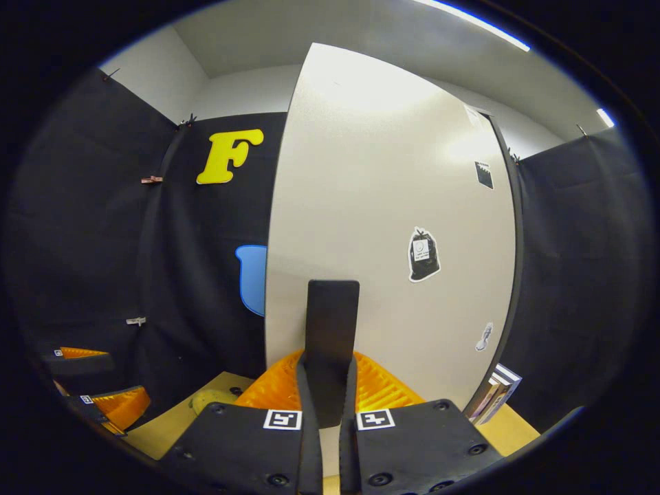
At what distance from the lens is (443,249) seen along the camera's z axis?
7.08 inches

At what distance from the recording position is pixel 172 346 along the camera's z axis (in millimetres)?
617

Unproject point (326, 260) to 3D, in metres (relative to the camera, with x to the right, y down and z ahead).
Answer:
(-0.003, 0.010, 0.151)

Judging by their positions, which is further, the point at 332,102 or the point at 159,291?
the point at 159,291

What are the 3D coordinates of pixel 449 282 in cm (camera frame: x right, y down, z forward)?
(11.2, 3.7, 18.1)

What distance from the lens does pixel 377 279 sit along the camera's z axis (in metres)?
0.16

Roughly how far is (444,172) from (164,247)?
91.8 cm

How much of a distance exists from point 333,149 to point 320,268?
0.10m

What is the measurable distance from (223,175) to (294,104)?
0.75 meters

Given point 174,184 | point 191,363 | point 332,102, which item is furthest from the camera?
point 174,184

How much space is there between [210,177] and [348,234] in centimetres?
84.5

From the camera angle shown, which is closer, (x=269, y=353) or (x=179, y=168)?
(x=269, y=353)

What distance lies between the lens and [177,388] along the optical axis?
58.4cm

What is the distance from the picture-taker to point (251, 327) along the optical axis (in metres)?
0.68

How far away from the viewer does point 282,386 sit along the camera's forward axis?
8.9 centimetres

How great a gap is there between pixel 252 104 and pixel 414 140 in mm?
1173

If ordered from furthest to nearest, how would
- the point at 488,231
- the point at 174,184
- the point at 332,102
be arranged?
the point at 174,184 > the point at 488,231 > the point at 332,102

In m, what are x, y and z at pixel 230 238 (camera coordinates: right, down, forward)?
(-0.348, -0.036, 0.714)

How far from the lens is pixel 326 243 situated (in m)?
0.15

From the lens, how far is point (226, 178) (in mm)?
759

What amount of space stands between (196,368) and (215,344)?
184 millimetres

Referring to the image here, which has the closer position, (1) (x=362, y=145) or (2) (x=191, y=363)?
(1) (x=362, y=145)

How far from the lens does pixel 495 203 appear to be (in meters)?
0.21
